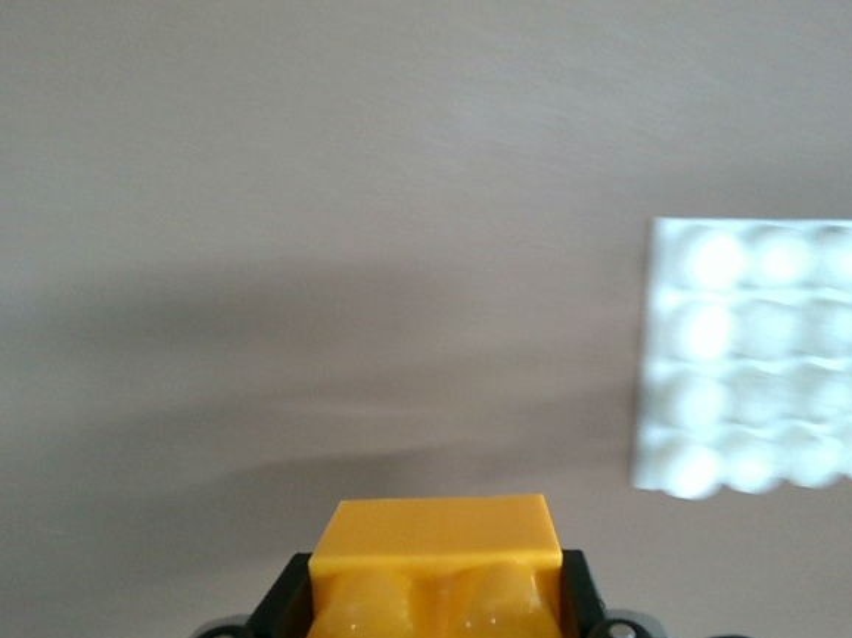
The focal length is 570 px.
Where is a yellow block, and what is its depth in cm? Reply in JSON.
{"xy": [428, 582], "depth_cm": 14.0}
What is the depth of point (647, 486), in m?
0.278
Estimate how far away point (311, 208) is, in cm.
22.3
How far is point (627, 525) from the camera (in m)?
0.285
